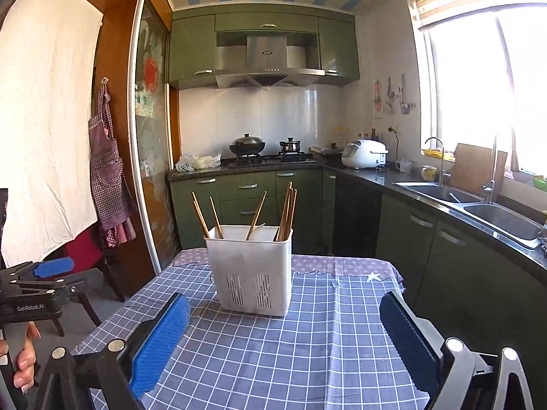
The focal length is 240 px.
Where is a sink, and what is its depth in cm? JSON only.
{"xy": [475, 209], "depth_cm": 75.8}
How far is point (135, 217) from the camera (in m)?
1.241
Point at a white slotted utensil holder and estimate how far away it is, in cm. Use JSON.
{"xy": [251, 270], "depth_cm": 38.2}
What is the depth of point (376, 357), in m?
0.310
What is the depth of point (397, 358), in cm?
30.1
